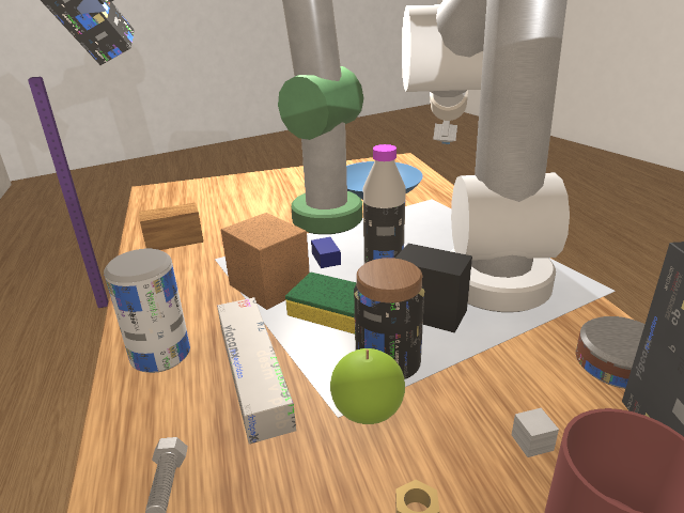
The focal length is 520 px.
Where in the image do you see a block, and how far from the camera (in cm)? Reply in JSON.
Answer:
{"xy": [171, 227], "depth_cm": 81.2}

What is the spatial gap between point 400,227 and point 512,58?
0.247 m

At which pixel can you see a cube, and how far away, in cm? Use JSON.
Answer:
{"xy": [534, 432], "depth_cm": 44.6}

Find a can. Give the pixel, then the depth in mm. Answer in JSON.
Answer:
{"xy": [609, 348], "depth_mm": 525}

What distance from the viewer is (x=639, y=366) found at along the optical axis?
1.561ft

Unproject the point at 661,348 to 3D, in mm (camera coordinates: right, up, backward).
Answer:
(271, -78, -444)

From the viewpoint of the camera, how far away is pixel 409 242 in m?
0.818

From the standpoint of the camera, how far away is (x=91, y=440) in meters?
0.487

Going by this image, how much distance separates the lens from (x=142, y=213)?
32.21 inches

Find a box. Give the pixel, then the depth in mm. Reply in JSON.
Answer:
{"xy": [255, 372], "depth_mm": 510}

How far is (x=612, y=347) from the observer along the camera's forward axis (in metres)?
0.526

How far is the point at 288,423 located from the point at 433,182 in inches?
26.73

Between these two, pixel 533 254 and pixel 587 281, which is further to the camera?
pixel 587 281

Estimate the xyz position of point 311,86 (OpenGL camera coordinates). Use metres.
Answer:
(-0.043, 0.242, -0.742)

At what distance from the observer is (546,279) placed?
0.642 meters

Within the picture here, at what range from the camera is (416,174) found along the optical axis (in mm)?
1002

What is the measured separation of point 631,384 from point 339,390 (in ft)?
0.900

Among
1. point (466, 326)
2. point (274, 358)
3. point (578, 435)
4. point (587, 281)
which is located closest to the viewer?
point (578, 435)

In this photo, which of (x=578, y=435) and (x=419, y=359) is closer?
(x=578, y=435)

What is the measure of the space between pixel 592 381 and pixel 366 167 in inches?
25.11

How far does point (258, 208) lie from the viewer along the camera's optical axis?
0.953m
